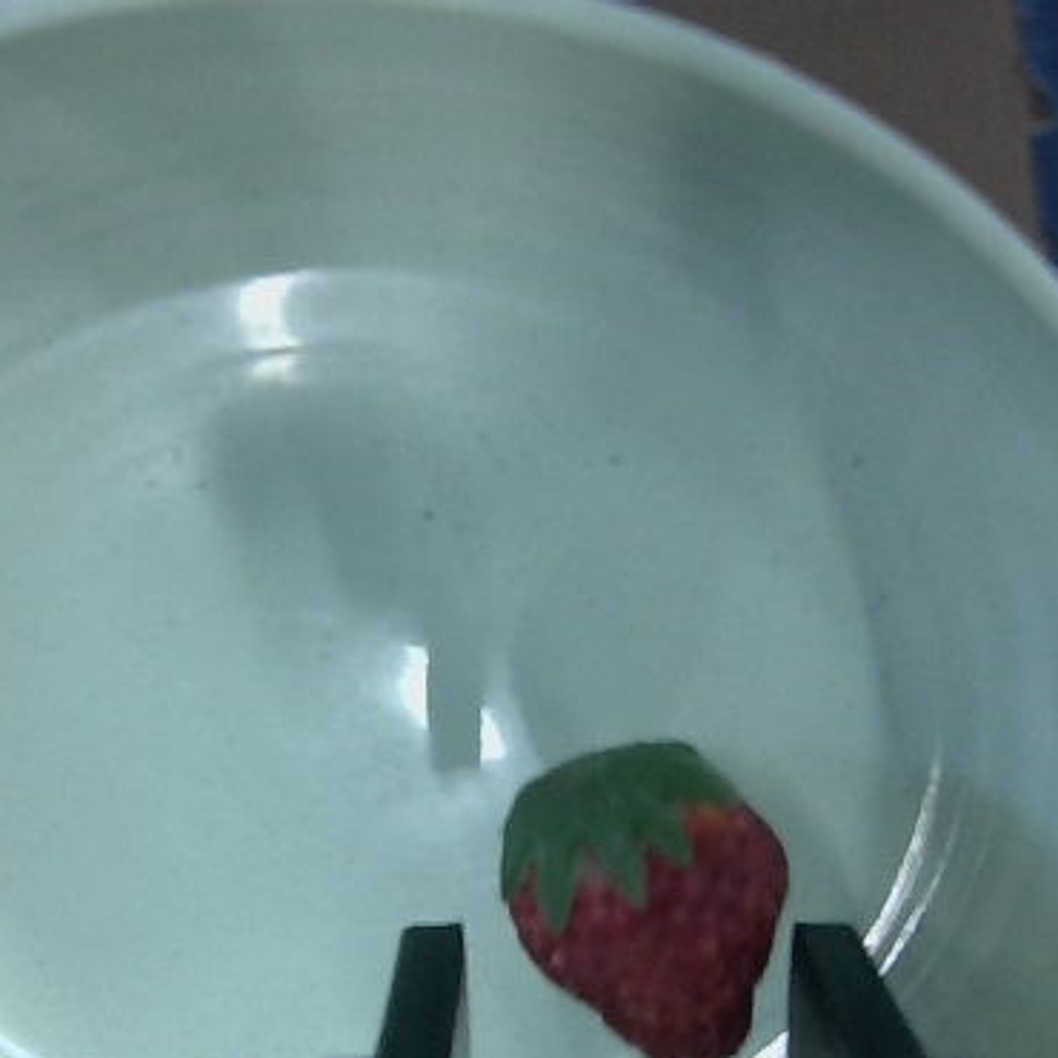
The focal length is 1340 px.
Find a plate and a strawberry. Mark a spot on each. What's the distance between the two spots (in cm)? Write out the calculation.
Plate: at (187, 441), depth ≈ 14.7 cm
Strawberry: at (644, 885), depth ≈ 15.1 cm
Gap in the image plane ≈ 7.0 cm
Depth gap = 15.1 − 14.7 = 0.4 cm
Straight-line distance = √(gap in the image plane² + depth gap²) = √(7.0² + 0.4²) = 7.0 cm
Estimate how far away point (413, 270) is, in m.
0.135
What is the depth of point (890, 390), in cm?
13.8
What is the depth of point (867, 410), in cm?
14.0
